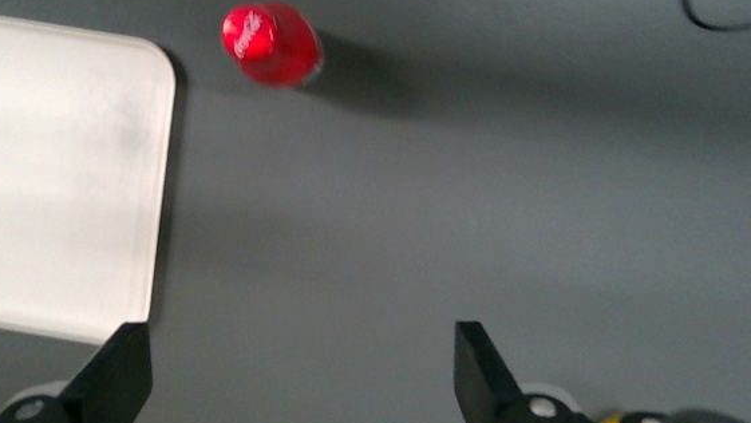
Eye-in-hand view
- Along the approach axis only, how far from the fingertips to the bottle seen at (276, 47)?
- 109 millimeters
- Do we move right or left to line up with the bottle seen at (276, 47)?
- left
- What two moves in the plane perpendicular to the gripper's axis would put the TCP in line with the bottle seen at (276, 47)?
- 16 millimeters left, 92 millimeters up
